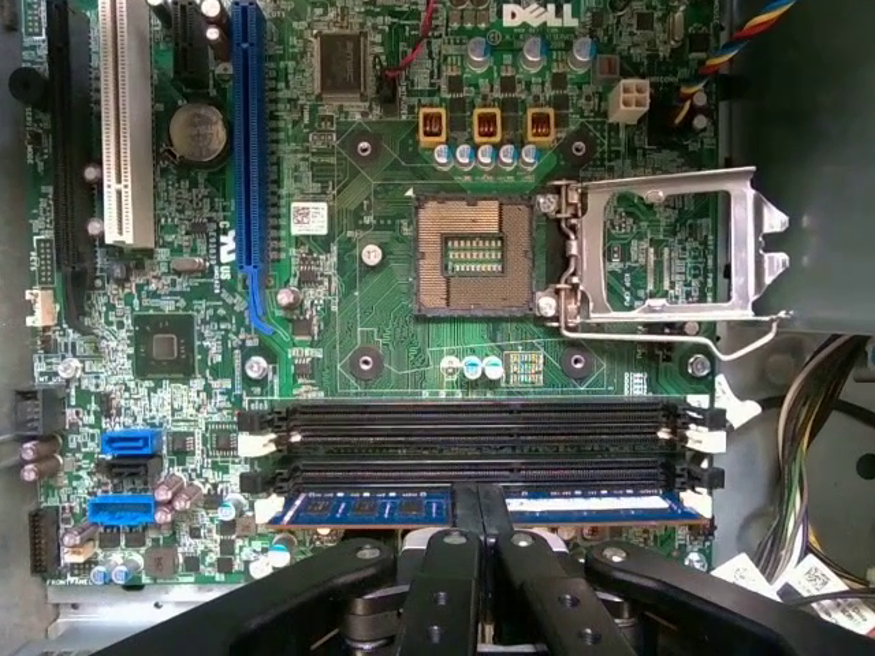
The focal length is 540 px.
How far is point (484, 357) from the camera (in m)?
0.192
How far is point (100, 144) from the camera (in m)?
0.185
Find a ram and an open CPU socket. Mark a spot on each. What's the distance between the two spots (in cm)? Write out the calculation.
Ram: at (602, 504), depth ≈ 17.6 cm
Open CPU socket: at (477, 252), depth ≈ 19.0 cm
Gap in the image plane ≈ 9.4 cm
Depth gap = 19.0 - 17.6 = 1.4 cm
Total distance = √(gap in the image plane² + depth gap²) = √(9.4² + 1.4²) = 9.5 cm
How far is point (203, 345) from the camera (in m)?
0.192
